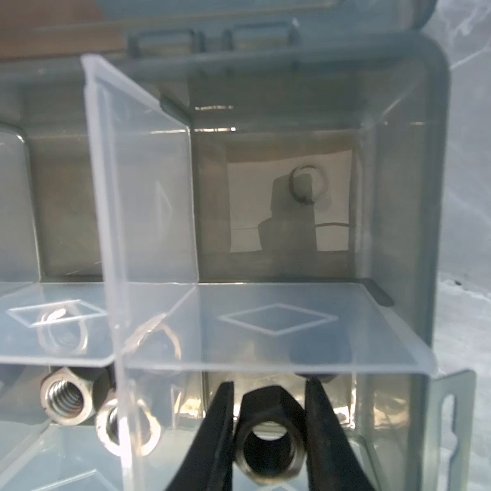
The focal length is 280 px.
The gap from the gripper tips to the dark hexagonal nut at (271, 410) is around 0.6 inches.
